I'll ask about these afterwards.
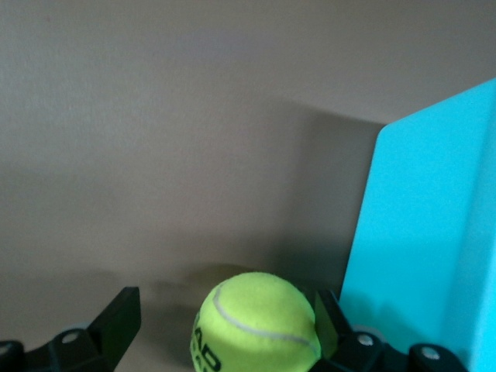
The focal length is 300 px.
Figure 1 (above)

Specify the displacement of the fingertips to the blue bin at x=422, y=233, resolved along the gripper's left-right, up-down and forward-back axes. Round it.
right by 9 centimeters / up by 4 centimeters / back by 2 centimeters

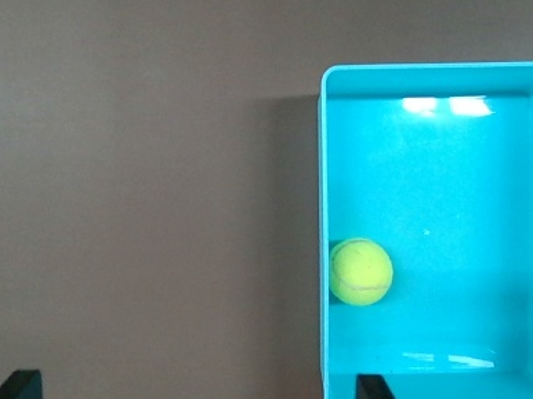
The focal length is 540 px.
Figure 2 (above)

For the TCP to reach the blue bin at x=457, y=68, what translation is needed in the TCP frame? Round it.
right by 20 centimeters / up by 13 centimeters / forward by 30 centimeters

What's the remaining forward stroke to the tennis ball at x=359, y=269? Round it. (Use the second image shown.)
33 centimeters

